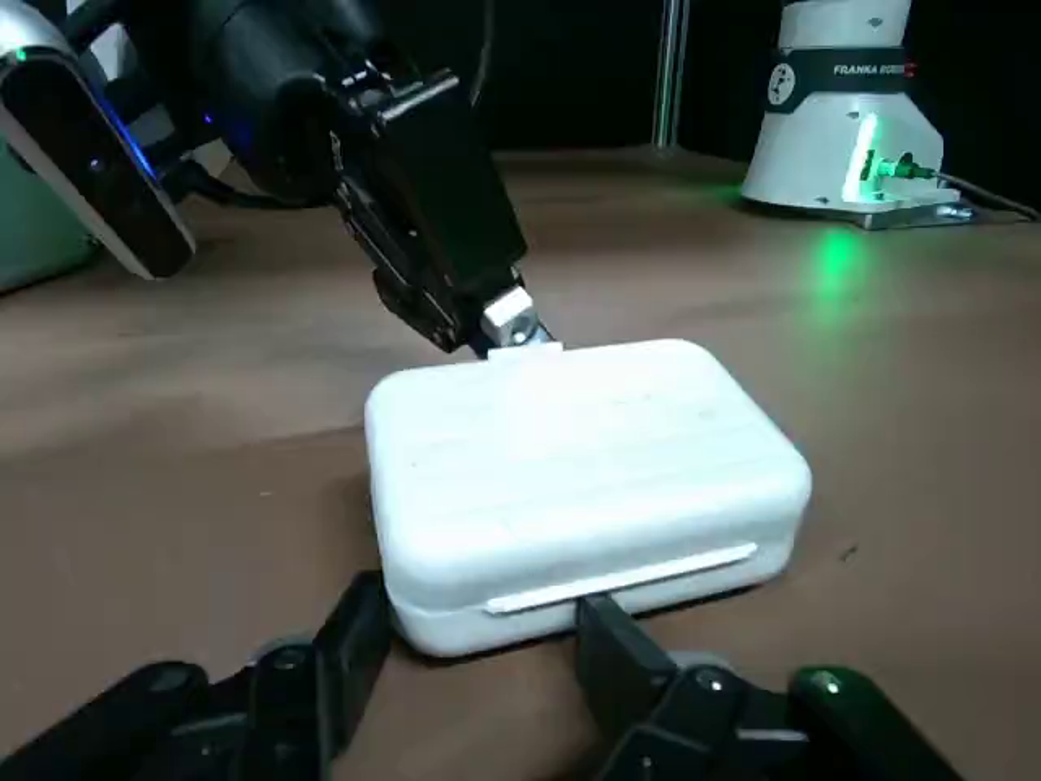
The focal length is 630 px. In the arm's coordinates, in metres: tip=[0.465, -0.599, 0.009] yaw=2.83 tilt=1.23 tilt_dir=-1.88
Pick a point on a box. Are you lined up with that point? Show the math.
Box: pixel (570, 464)
Going straight down, the gripper lands at: (490, 604)
Error right in the picture ≈ 0.020 m
Error up in the picture ≈ 0.011 m
Picture right, in the arm's axes = (cos(yaw), sin(yaw)) = (cos(2.83), sin(2.83)) = (-0.952, 0.307)
Picture up, in the arm's axes = (-sin(yaw), cos(yaw)) = (-0.307, -0.952)
Move = error right × picture right + error up × picture up = 0.020 × (-0.952, 0.307) + 0.011 × (-0.307, -0.952) = (-0.022, -0.004) m
Target = tip + move = (0.465, -0.599) + (-0.022, -0.004) = (0.443, -0.603) m
Distance to move = √((-0.022)² + (-0.004)²) = 0.022 m
Lined up (within 0.02 m)? 0.022 ≥ 0.02, so no
